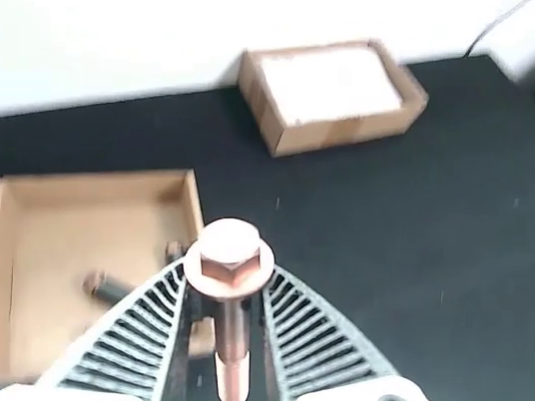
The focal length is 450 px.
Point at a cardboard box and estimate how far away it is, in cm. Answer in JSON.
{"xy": [285, 139], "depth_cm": 51.3}
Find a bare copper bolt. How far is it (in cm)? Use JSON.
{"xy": [230, 262], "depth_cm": 11.2}
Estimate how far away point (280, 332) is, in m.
0.101
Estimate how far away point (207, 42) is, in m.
0.526
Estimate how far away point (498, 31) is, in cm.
73.8
